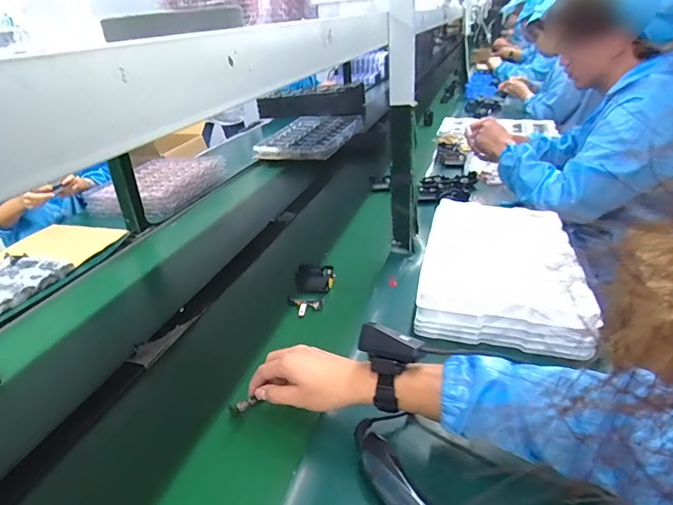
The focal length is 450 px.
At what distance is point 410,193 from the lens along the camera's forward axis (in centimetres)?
87.1

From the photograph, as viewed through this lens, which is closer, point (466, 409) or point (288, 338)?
point (466, 409)

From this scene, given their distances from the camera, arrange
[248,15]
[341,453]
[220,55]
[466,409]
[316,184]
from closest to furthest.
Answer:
1. [220,55]
2. [466,409]
3. [341,453]
4. [248,15]
5. [316,184]

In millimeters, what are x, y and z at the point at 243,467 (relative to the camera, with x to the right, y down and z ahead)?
(-114, 263, 541)

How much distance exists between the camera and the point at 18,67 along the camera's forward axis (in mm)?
165

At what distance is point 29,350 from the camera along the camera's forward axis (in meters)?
0.77

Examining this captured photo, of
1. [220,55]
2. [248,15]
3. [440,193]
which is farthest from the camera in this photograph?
[440,193]

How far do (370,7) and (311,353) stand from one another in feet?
3.09

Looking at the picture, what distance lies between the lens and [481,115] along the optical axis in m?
1.90

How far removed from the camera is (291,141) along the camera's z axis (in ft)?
5.59

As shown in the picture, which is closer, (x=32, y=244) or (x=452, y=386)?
(x=452, y=386)

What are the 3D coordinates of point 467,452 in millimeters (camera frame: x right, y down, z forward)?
(152, 233, 535)

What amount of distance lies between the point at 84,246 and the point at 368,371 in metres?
0.86

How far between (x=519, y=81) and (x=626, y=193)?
118.8 cm

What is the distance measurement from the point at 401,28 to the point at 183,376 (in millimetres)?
711

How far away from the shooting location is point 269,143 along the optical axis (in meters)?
1.72

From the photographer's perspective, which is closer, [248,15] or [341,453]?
[341,453]

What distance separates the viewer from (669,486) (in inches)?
14.92

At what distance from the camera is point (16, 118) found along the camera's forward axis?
6.52 inches

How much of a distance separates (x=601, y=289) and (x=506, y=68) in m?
1.67

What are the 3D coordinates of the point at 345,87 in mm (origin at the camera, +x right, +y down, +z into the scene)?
(49, -933, 2547)

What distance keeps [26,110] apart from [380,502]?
466mm

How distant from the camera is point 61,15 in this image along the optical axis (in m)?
0.93
